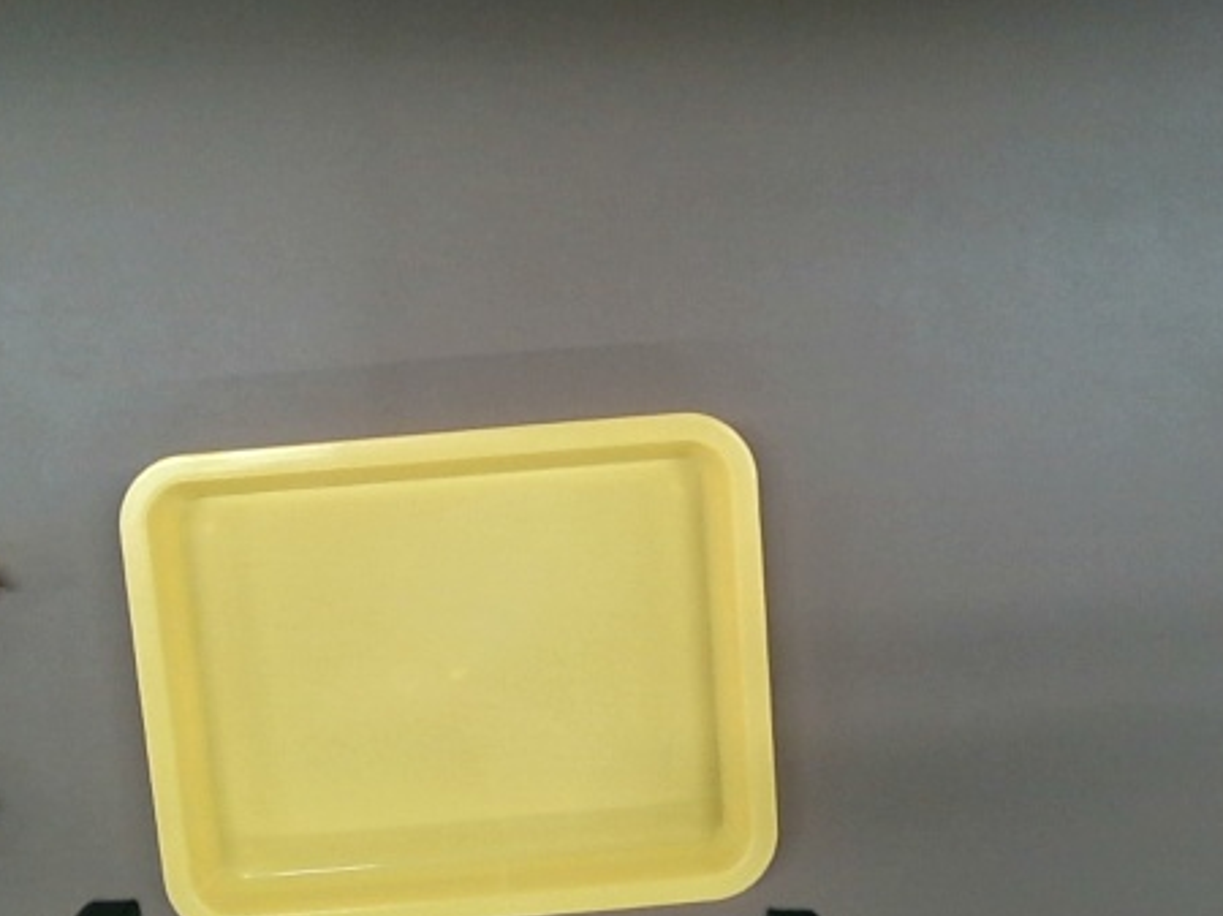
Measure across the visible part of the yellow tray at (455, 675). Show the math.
Physical size ≈ 33.6 cm
Opposite edges: (143, 705), (768, 651)
Size in pixels = √((768 - 143)² + (705 - 651)²) = 627 px
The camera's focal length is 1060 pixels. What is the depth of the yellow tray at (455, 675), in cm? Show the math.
Depth = focal length · physical size / size in pixels = 1060 · 33.6 / 627 = 56.8 cm
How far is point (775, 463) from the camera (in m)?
0.578
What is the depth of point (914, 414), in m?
0.577
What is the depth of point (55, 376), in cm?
56.9
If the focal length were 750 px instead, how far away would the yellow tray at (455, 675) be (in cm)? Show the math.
Depth = focal length · physical size / size in pixels = 750 · 33.6 / 627 = 40.2 cm
